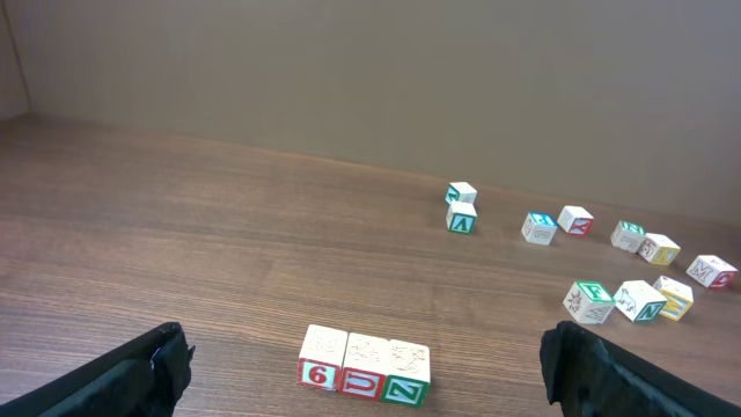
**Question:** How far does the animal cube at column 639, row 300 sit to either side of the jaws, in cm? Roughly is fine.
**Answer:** right by 27

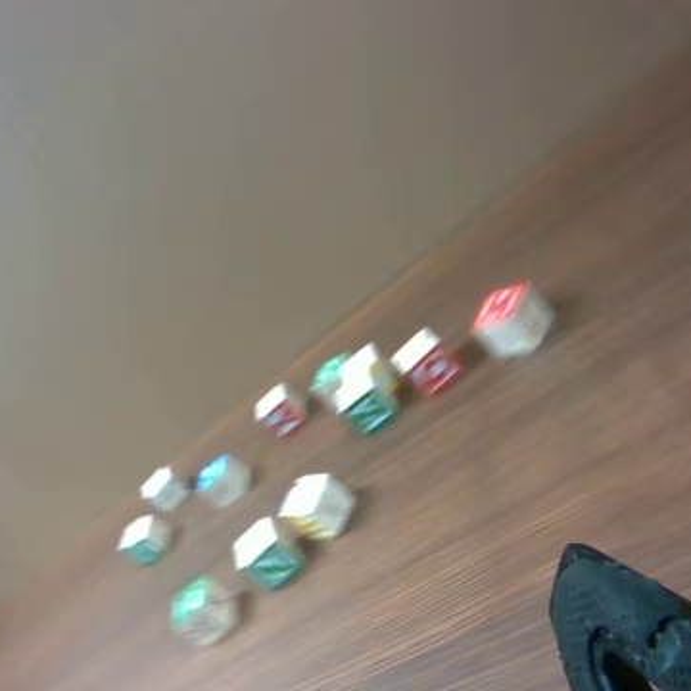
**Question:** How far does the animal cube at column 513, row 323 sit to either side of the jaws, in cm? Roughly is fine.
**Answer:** right by 16

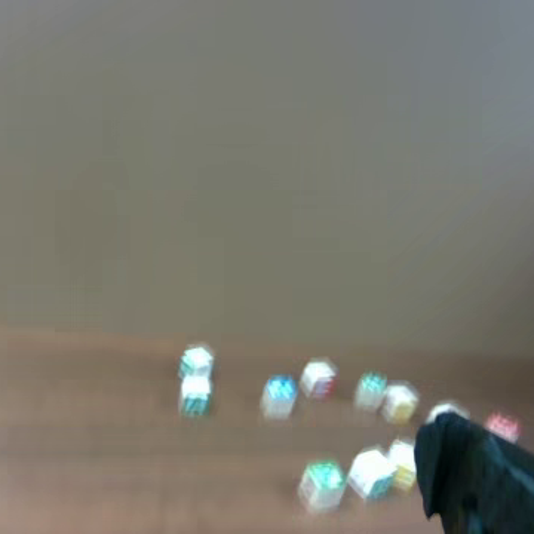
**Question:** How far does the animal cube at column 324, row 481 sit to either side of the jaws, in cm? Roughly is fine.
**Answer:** right by 12

